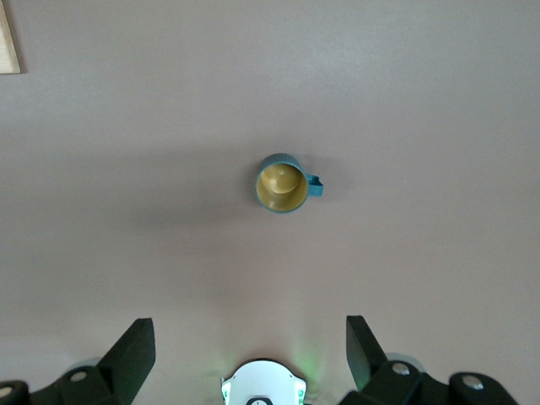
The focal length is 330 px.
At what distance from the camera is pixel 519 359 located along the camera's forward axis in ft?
2.293

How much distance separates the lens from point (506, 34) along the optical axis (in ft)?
1.663

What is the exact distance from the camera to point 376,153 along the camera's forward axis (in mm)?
571

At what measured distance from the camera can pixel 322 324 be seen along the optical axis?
0.684 metres

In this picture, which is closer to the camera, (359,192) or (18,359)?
(359,192)

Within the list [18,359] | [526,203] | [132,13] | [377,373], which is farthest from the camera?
[18,359]

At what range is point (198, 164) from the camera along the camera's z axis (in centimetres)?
58.5

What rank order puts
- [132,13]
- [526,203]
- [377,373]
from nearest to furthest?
1. [377,373]
2. [132,13]
3. [526,203]

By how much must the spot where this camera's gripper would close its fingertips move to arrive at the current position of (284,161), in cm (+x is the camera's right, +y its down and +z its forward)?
(3.1, -12.7, 35.8)

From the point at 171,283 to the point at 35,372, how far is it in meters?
0.415

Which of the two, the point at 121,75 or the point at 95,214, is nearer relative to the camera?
the point at 121,75

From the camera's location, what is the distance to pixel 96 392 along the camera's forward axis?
0.313ft

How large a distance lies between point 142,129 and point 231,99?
166 mm

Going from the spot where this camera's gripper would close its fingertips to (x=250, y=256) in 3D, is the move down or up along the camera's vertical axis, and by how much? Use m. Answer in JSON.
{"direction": "down", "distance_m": 0.044}

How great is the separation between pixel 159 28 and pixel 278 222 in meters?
0.382

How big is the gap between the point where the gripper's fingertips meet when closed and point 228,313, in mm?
550

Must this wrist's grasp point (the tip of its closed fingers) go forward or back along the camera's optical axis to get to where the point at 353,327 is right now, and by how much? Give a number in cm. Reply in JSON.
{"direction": "back", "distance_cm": 2.3}

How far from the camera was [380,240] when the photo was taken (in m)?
0.621

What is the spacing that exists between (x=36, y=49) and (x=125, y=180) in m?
0.249

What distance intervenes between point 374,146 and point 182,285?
45.7 centimetres

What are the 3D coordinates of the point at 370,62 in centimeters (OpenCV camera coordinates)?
(16.0, -22.9, 52.4)

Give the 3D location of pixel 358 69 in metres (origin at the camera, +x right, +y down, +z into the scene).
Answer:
(0.140, -0.218, 0.529)

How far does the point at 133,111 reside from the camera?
558 millimetres

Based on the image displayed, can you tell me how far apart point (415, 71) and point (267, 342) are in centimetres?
59.6

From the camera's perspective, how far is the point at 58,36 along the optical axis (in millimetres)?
523

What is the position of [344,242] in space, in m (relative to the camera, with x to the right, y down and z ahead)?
(0.139, 0.074, 0.625)

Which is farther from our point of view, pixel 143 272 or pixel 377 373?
pixel 143 272
